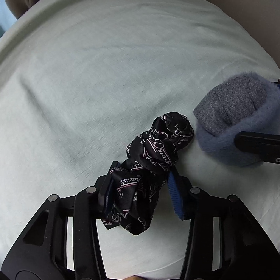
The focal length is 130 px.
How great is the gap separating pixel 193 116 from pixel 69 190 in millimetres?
138

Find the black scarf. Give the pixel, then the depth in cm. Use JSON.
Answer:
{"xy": [143, 171], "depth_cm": 8.3}

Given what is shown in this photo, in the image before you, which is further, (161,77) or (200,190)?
(161,77)

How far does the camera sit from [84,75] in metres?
0.116

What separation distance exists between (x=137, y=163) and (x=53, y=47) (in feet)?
0.600

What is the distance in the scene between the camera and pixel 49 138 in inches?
4.40

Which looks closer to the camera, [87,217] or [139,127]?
[87,217]

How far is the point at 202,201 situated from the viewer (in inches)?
2.51

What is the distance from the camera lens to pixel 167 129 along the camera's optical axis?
0.098 metres

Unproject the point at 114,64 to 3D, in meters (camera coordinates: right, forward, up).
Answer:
(-0.027, 0.117, 0.076)

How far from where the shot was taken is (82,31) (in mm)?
119

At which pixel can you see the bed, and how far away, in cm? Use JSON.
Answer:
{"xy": [79, 86], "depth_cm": 11.5}

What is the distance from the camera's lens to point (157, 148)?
0.279ft

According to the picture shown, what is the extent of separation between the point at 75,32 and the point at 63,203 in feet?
0.645

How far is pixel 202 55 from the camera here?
0.119 meters

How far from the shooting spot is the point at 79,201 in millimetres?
63

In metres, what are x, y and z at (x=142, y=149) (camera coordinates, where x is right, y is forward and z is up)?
(0.001, 0.088, -0.006)

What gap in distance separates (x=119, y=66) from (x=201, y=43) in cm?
10.9
